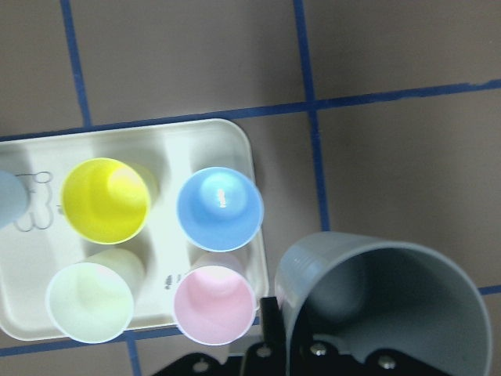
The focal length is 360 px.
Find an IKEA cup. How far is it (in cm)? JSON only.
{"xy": [220, 201], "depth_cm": 38.0}
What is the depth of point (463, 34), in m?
0.391
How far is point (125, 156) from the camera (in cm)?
39.1
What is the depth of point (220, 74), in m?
0.387
